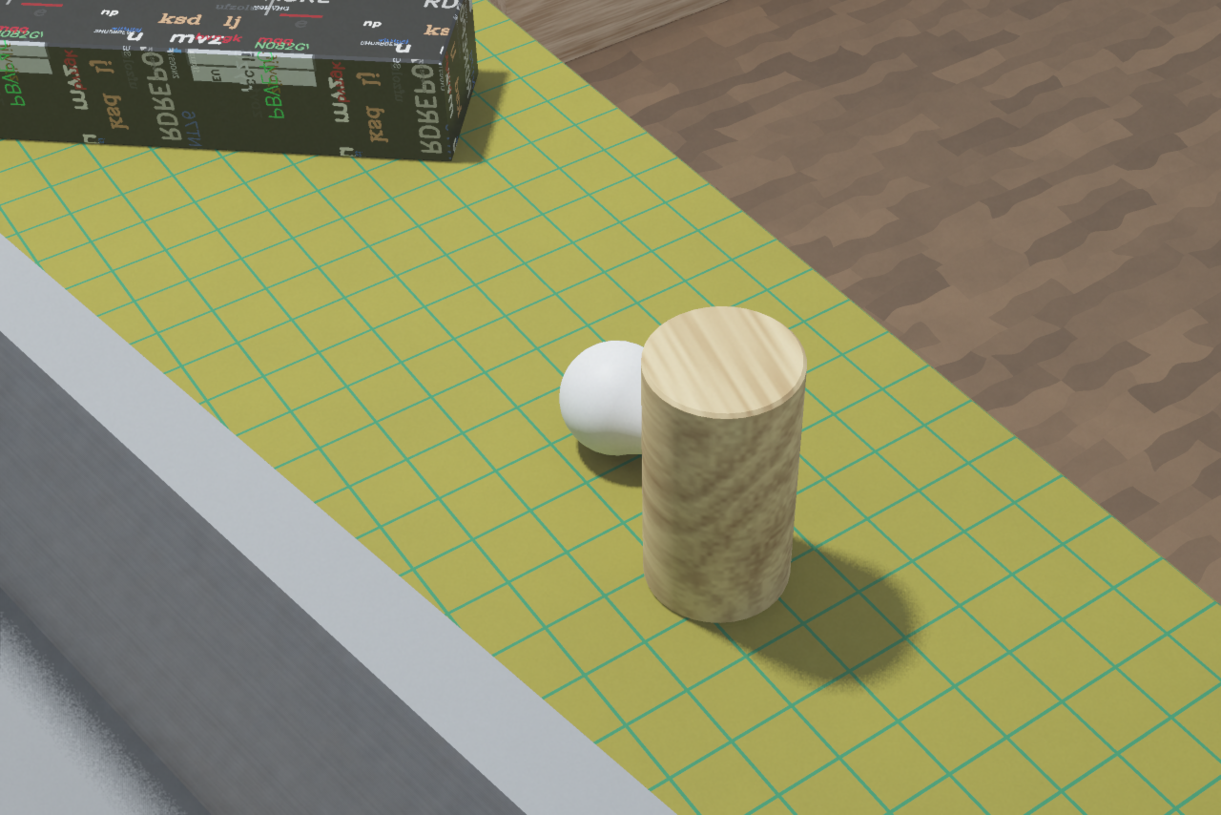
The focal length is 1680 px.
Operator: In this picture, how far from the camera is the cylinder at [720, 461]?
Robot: 339 mm.
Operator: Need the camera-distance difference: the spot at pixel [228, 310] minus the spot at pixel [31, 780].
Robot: 110 mm.
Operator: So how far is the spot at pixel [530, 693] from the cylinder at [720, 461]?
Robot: 130 mm.
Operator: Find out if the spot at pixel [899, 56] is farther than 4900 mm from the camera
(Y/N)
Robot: N.
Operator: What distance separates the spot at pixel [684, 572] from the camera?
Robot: 366 mm.
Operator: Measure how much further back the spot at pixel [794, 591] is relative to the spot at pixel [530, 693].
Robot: 166 mm.
